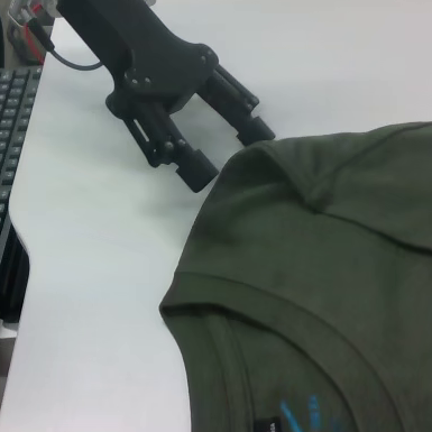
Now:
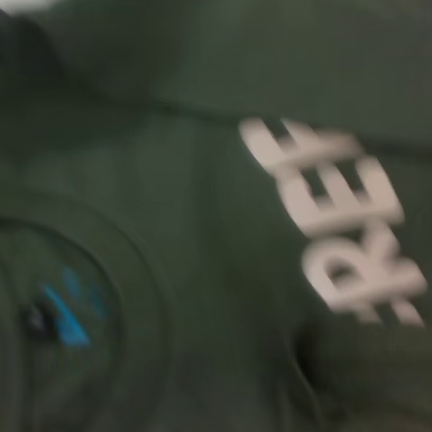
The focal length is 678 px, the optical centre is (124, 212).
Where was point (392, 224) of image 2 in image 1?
out of view
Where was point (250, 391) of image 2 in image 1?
out of view
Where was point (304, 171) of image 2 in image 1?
out of view
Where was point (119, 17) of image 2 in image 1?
[416, 160]
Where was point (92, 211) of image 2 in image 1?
[350, 344]
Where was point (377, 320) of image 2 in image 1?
out of view
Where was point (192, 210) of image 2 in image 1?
out of view
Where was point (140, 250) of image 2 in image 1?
[397, 403]
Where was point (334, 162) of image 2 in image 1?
out of view
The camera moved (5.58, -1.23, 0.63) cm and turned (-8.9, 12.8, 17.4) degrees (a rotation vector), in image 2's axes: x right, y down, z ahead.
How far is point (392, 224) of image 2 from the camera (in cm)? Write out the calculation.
Same point in image 1: out of view, so can't triangulate
Estimated depth: about 31.9 cm
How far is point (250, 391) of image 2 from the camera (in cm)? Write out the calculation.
Same point in image 1: out of view, so can't triangulate
Estimated depth: about 29.0 cm
